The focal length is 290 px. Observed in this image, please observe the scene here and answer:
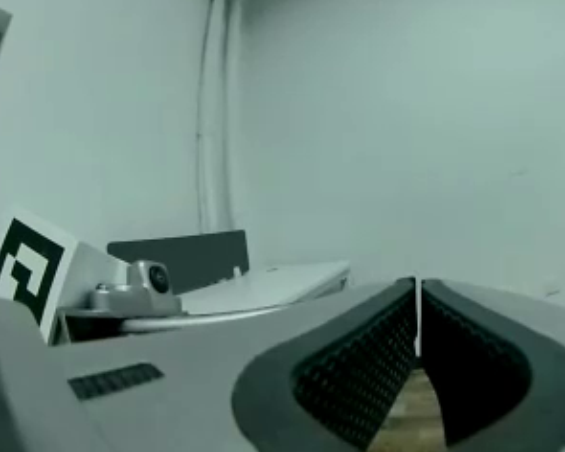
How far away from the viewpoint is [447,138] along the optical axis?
4.986 ft

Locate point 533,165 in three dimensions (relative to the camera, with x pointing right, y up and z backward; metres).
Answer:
(1.457, 0.274, -1.267)

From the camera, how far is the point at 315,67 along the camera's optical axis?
1933 mm

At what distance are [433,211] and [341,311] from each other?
1.77 metres

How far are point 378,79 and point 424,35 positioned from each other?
1.523 feet

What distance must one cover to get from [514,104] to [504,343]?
193.1cm

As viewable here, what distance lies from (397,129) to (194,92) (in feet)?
4.63

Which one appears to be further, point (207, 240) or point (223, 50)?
point (223, 50)

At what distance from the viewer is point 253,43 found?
7.244 ft

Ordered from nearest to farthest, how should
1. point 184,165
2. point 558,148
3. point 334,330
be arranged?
point 334,330 → point 558,148 → point 184,165

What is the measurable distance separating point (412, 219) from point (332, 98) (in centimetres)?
99.8

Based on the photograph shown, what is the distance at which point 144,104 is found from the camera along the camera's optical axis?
1668mm

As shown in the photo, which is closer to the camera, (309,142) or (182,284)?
(182,284)

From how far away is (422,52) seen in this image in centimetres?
152.0

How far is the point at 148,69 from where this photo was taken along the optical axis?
1655 mm

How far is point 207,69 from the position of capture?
195.4cm

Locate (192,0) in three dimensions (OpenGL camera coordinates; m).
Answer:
(-0.805, 1.520, -1.832)

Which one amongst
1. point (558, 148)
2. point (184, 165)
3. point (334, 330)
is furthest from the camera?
point (184, 165)

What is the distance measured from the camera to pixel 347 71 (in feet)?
5.93

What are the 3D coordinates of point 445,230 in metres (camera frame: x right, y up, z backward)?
(0.958, -0.076, -1.612)

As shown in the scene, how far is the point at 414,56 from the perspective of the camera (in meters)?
1.55

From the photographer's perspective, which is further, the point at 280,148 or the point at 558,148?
the point at 280,148

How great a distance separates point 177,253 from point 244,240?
531mm
